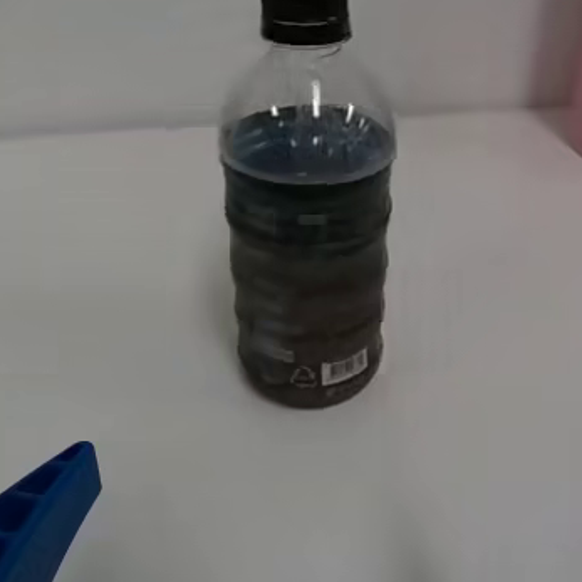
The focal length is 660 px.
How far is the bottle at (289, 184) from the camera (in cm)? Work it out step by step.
True span ≈ 6.2 cm
Opposite edges: (225, 184), (388, 184)
Span in the image = 388 - 225 = 163 px
Distance = focal length * true span / span in the image = 660 * 6.2 / 163 = 25.1 cm
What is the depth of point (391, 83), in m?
0.564
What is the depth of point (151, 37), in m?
0.512
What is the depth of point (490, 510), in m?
0.255
